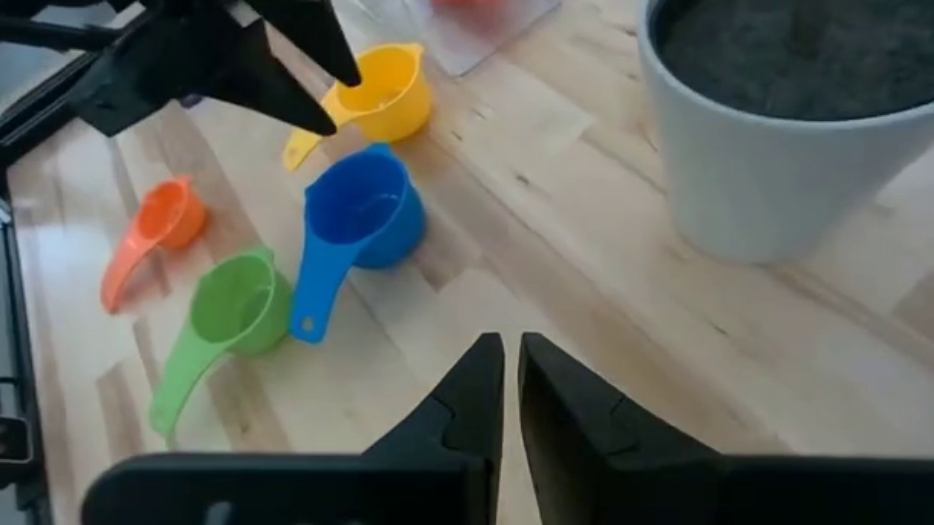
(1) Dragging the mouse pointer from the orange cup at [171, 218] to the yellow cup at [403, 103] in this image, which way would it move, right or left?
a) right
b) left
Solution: a
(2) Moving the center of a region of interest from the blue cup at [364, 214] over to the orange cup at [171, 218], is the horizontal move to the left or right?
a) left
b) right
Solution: a
